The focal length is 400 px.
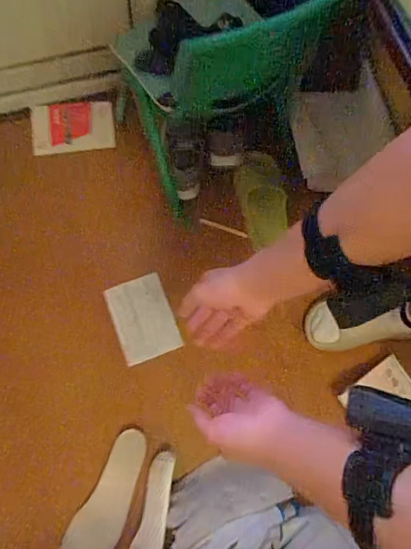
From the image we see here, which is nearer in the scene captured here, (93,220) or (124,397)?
(124,397)

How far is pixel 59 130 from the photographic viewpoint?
989 mm

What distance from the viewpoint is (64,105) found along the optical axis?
3.269ft

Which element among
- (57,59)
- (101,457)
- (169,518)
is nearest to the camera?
(169,518)

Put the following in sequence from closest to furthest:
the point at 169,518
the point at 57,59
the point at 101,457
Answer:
1. the point at 169,518
2. the point at 101,457
3. the point at 57,59

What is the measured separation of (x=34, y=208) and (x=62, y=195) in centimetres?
7.8

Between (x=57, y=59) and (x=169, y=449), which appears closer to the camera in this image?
(x=169, y=449)

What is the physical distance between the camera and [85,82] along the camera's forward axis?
3.215 feet

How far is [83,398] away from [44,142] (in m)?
0.63

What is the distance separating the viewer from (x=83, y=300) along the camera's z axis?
955mm

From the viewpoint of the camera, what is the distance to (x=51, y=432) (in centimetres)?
81.8

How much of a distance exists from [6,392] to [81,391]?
15.1cm

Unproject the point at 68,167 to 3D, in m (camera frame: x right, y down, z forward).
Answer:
(-0.350, -0.273, 0.993)

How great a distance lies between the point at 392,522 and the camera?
278mm

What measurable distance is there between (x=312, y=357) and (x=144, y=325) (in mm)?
378

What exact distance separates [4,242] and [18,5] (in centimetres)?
52.6

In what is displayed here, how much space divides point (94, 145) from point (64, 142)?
76mm

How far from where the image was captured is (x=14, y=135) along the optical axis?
0.97 m

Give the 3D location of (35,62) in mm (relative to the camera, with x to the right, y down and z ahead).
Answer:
(-404, -501, 910)

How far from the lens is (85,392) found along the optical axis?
860 millimetres

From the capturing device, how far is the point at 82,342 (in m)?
0.90

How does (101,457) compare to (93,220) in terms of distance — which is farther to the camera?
(93,220)

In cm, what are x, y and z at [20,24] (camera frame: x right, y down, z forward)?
(-40.3, -54.3, 83.0)
